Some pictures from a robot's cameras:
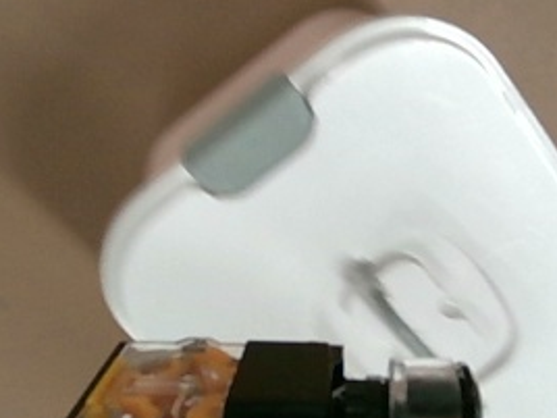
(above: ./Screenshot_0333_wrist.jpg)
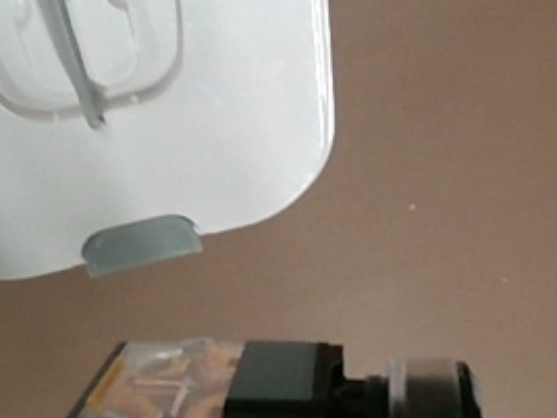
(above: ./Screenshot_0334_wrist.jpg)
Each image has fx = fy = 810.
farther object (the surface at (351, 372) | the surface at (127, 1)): the surface at (351, 372)
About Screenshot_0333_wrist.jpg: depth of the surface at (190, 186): 39.5 centimeters
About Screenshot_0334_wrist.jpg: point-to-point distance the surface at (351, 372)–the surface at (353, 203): 23.5 centimeters
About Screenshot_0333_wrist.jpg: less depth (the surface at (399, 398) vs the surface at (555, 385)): the surface at (399, 398)
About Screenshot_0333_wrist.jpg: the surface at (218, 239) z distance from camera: 40.9 centimeters
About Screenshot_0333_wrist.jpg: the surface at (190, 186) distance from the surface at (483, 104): 15.1 centimeters
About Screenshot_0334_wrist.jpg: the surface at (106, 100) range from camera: 39.8 centimeters
